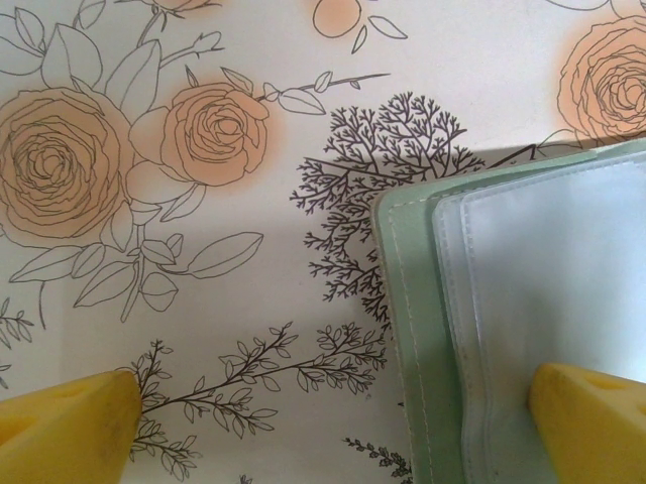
Q: To center the gripper on the green card holder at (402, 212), go left or right?
A: The green card holder? right.
Q: Please report the distance between the lens and the green card holder. A rough figure will do.
A: Estimated at 9 centimeters.
Q: For the hand to aim right at the green card holder, up or down according to its camera?
A: I'd say up.
